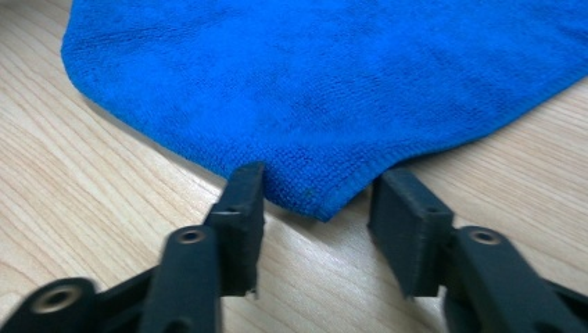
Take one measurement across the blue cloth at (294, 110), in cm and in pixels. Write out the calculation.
True size ~ 18.6 cm
Opposite edges: (107, 110), (527, 110)
Size in the image = 527 - 107 = 420 px
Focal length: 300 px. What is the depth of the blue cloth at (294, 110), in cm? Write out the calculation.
Distance from the camera = focal length * true size / size in the image = 300 * 18.6 / 420 = 13.3 cm
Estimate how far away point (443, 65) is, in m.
0.12
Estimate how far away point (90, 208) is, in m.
0.13
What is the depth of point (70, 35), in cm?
16.7
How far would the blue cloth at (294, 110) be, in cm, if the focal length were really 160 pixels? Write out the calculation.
Distance from the camera = focal length * true size / size in the image = 160 * 18.6 / 420 = 7.1 cm
